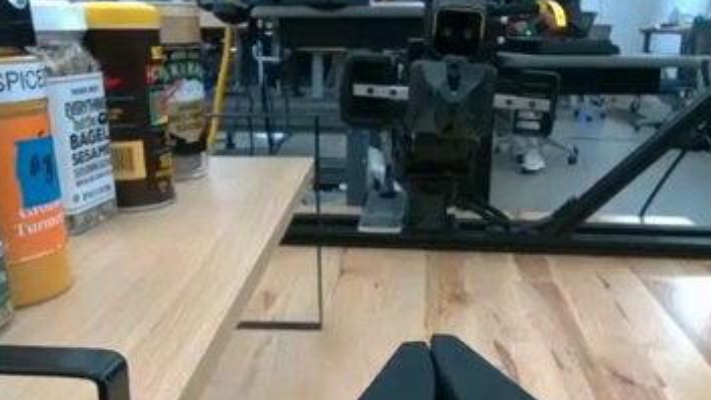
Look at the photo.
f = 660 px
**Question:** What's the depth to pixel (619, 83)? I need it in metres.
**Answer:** 1.216 metres

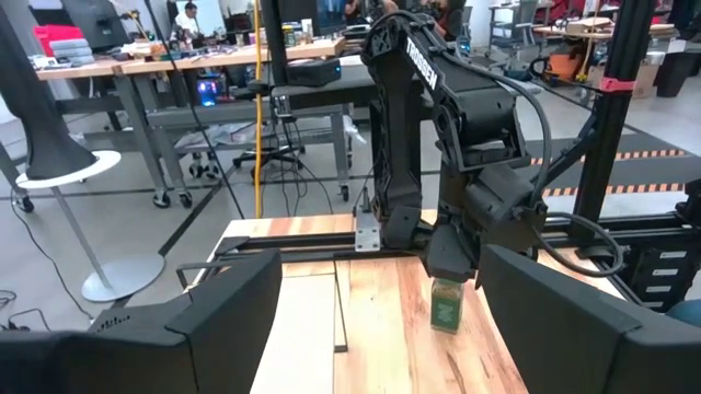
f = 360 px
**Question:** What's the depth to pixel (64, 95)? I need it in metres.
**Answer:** 2.934 metres

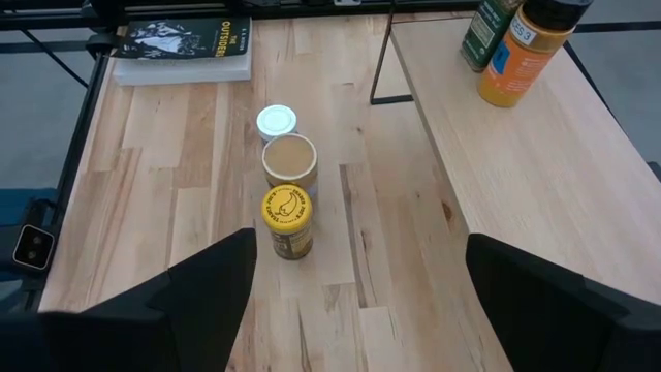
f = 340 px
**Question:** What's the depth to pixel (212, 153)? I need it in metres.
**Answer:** 0.480 metres

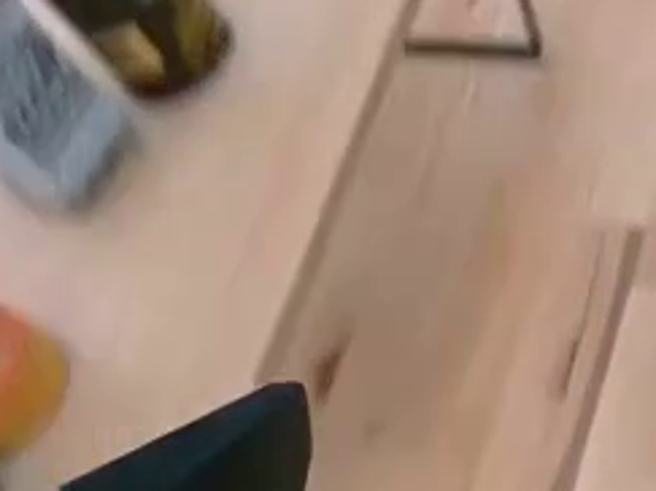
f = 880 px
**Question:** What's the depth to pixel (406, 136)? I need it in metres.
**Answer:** 0.508 metres

